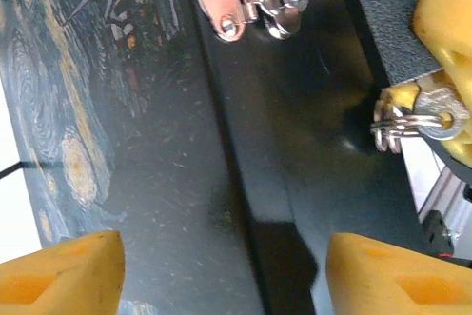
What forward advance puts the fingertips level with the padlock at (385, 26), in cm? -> 3.4 centimeters
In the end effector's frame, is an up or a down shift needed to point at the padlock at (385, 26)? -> up
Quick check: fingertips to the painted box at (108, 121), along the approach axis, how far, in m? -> 0.039 meters
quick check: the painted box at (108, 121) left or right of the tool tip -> left
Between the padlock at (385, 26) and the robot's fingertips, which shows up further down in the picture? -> the robot's fingertips
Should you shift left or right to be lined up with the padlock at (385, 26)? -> right
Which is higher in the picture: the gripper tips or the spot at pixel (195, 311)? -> the gripper tips
